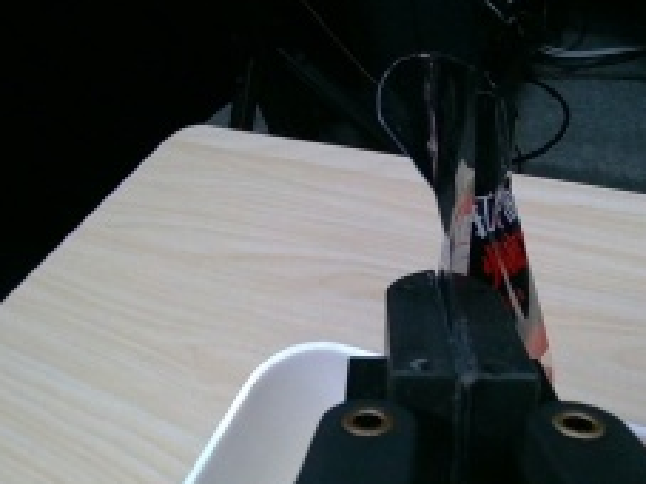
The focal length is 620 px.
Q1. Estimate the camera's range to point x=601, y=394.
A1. 10.4 inches

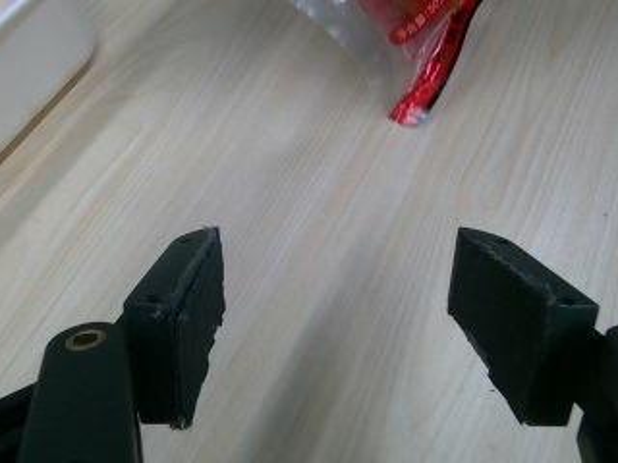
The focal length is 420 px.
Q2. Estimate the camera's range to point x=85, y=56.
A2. 7.9 inches

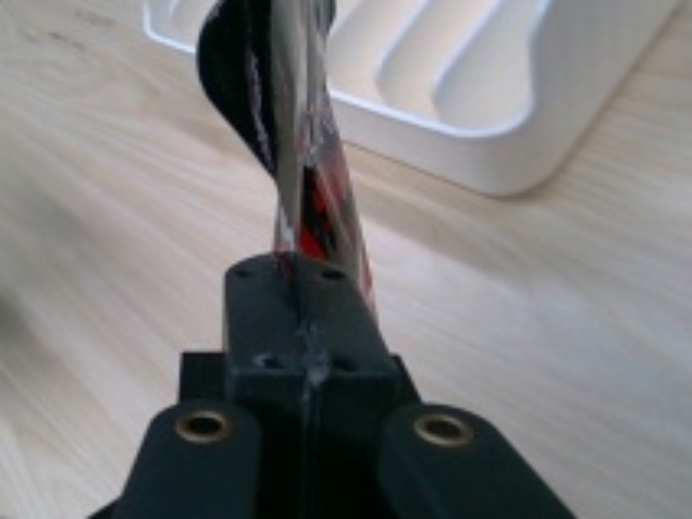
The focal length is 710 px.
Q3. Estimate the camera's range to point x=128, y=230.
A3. 14.2 inches

